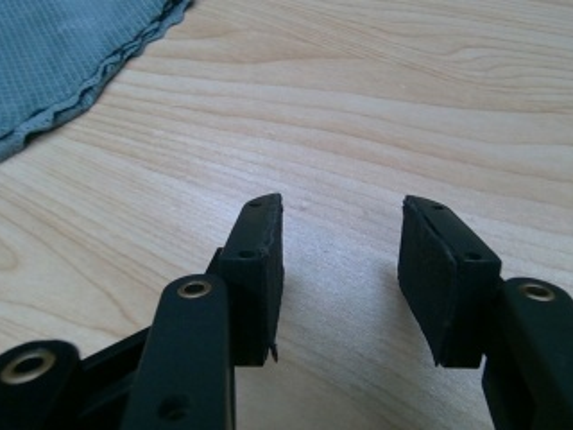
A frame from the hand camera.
(1) From where the camera sits, does the point at (486, 294) lie nearer than the point at (298, 285)?
Solution: Yes
(2) Compute the depth of the point at (147, 160) in camera coordinates. Give it in millimetres.
Solution: About 143 millimetres
(3) What's the distance between the point at (486, 294) and the point at (147, 160) in millimetres?
Solution: About 119 millimetres
(4) Is the point at (509, 95) less than 300 millimetres out from the lens?
Solution: Yes
(5) How far apart are the point at (133, 219) and the point at (423, 183) in real space, point to point in millimetres?
Solution: About 96 millimetres
(6) What's the depth to the point at (133, 219) in millimetres?
Solution: About 130 millimetres
(7) what's the real distance the point at (298, 285) to the point at (509, 95)
Give it in millimetres.
Solution: About 112 millimetres
